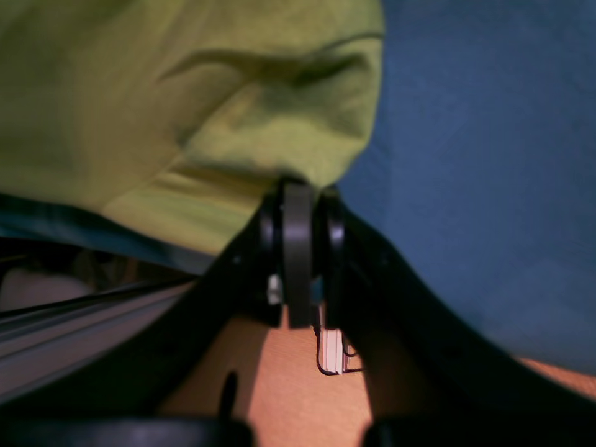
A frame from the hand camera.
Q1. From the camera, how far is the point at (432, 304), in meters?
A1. 0.066 m.

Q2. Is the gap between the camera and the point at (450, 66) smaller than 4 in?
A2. No.

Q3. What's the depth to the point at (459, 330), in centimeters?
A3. 6.0 cm.

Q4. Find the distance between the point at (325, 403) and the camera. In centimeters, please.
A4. 103.9 cm.

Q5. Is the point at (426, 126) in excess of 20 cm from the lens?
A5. No.

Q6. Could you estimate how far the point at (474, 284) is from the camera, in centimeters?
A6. 12.5 cm.

